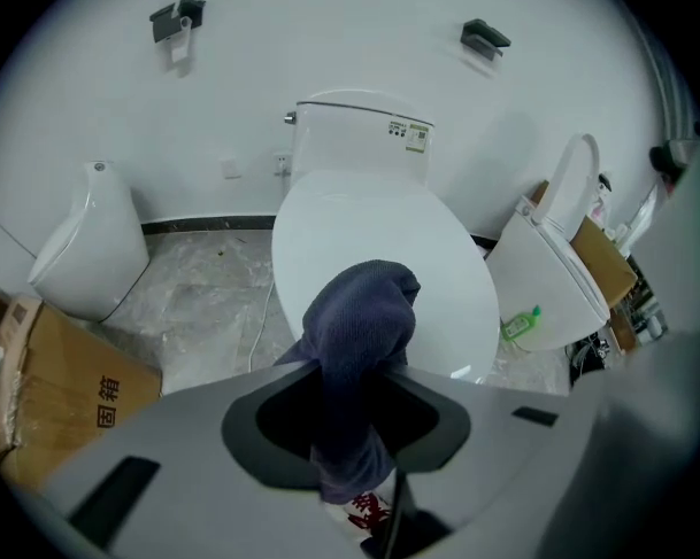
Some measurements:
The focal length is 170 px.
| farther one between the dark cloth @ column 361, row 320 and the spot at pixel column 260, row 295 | The spot at pixel column 260, row 295 |
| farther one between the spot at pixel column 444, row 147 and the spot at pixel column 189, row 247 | The spot at pixel column 189, row 247 |
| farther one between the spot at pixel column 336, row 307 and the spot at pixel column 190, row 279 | The spot at pixel column 190, row 279 |
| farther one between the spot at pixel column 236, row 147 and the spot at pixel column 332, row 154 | The spot at pixel column 236, row 147 |
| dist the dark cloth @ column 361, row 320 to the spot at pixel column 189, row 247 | 111.0 centimetres |
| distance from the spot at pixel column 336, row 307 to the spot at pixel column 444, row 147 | 92.0 centimetres |
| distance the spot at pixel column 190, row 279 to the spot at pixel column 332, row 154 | 80.1 centimetres |
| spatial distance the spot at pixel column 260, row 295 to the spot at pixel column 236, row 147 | 65.0 centimetres |
